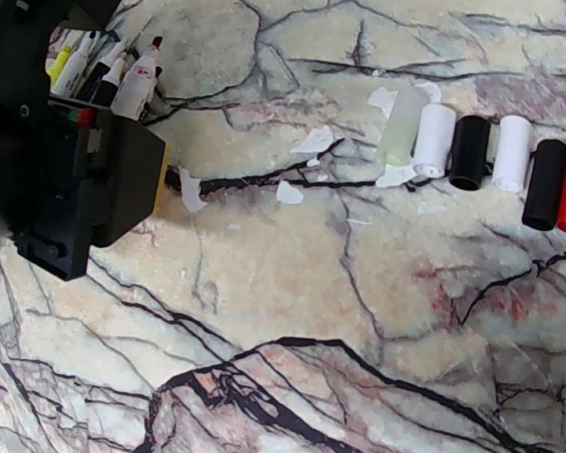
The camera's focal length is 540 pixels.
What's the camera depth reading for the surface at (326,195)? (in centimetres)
25.8 cm.
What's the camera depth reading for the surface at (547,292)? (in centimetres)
20.3 cm.
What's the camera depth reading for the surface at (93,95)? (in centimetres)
32.9 cm.
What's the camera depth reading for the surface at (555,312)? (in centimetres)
19.9 cm.
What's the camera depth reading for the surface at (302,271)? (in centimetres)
24.9 cm.
